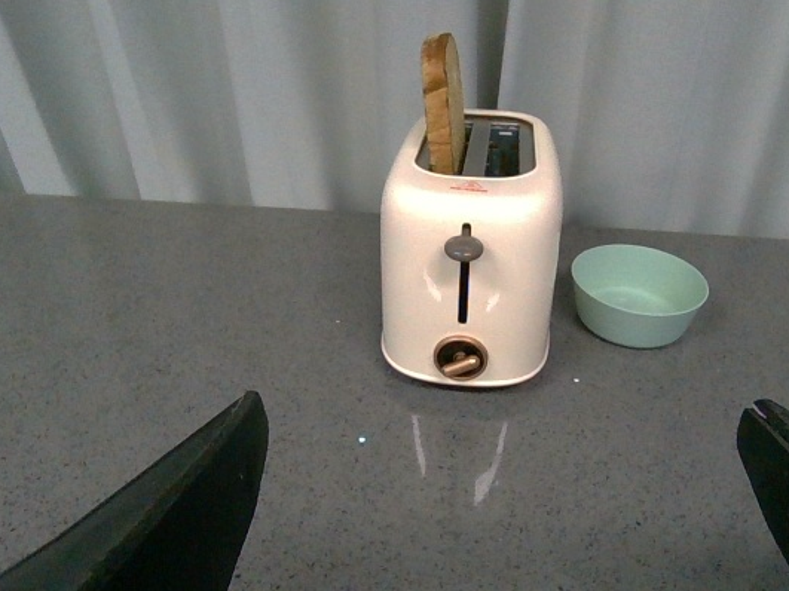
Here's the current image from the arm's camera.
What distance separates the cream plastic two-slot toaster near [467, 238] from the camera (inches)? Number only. 14.5
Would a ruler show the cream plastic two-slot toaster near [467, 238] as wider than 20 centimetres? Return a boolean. false
